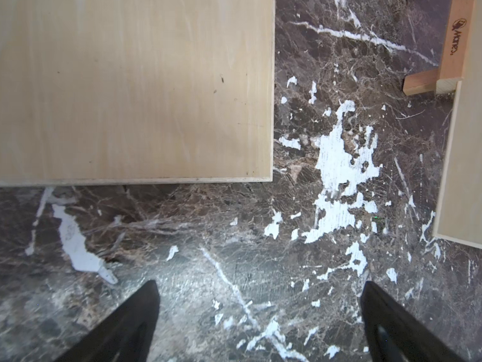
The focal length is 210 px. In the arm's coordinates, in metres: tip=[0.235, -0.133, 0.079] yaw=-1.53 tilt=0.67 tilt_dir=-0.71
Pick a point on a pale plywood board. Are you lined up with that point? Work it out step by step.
Pale plywood board: pixel (95, 68)
Where the gripper would land if lowered vertically: (213, 243)
Error right in the picture ≈ -0.069 m
Error up in the picture ≈ 0.105 m
Picture right, in the arm's axes = (cos(yaw), sin(yaw)) = (cos(-1.53), sin(-1.53)) = (0.041, -0.999)
Picture up, in the arm's axes = (-sin(yaw), cos(yaw)) = (0.999, 0.041)
Move = error right · picture right + error up · picture up = -0.069 · (0.041, -0.999) + 0.105 · (0.999, 0.041) = (0.102, 0.073) m
Target = tip + move = (0.235, -0.133) + (0.102, 0.073) = (0.337, -0.060) m
Distance to move = √(0.102² + 0.073²) = 0.125 m
Lined up (within 0.02 m)? 0.125 ≥ 0.02, so no
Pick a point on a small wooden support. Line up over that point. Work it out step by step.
Small wooden support: pixel (438, 80)
Where the gripper would land if lowered vertically: (213, 243)
Error right in the picture ≈ 0.221 m
Error up in the picture ≈ 0.136 m
Picture right, in the arm's axes = (cos(yaw), sin(yaw)) = (cos(-1.53), sin(-1.53)) = (0.041, -0.999)
Picture up, in the arm's axes = (-sin(yaw), cos(yaw)) = (0.999, 0.041)
Move = error right · picture right + error up · picture up = 0.221 · (0.041, -0.999) + 0.136 · (0.999, 0.041) = (0.145, -0.215) m
Target = tip + move = (0.235, -0.133) + (0.145, -0.215) = (0.380, -0.348) m
Distance to move = √(0.145² + (-0.215)²) = 0.259 m
Already lined up (within 0.02 m)? 0.259 ≥ 0.02, so no
